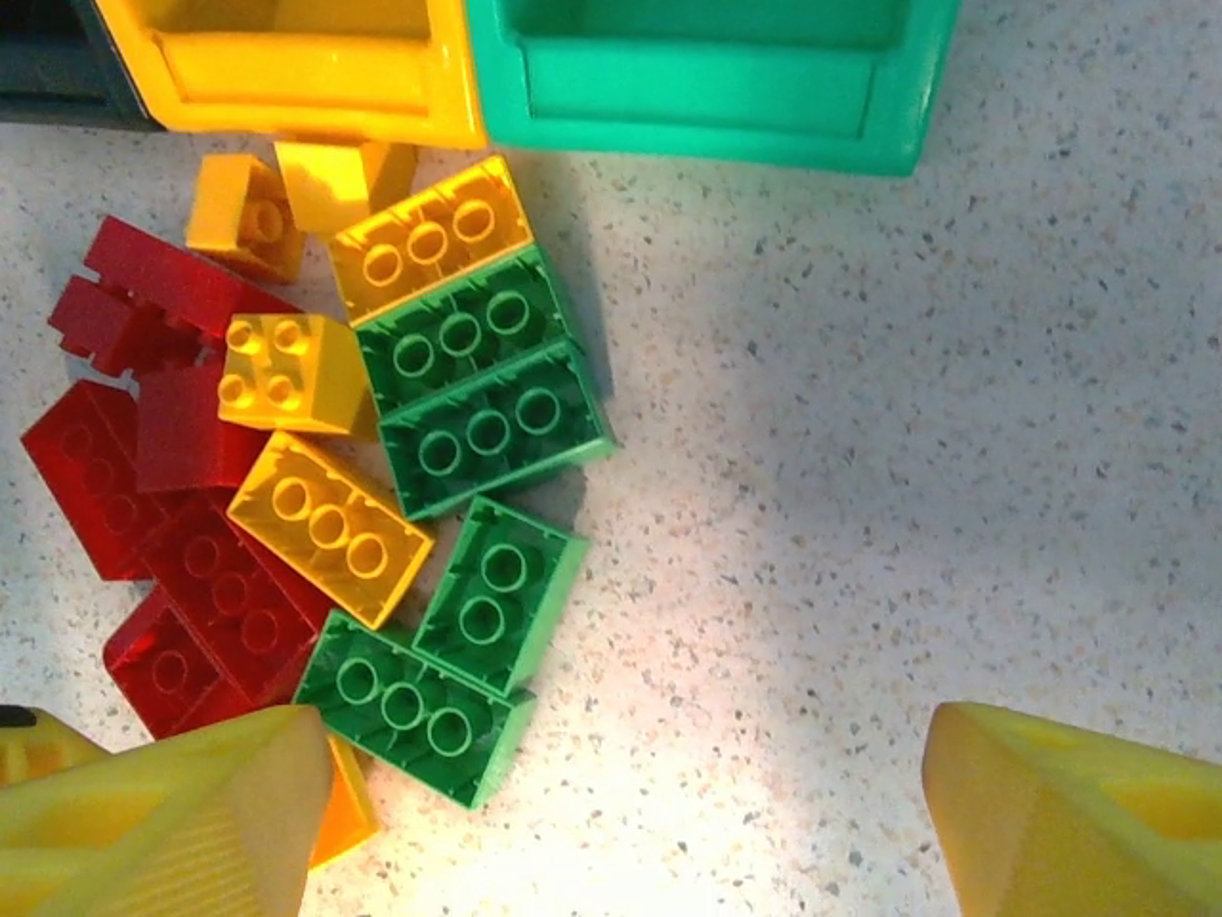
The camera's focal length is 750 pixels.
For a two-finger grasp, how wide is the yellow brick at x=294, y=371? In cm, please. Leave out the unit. 4.0
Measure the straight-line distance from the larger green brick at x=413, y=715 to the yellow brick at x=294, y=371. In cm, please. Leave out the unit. 10.4
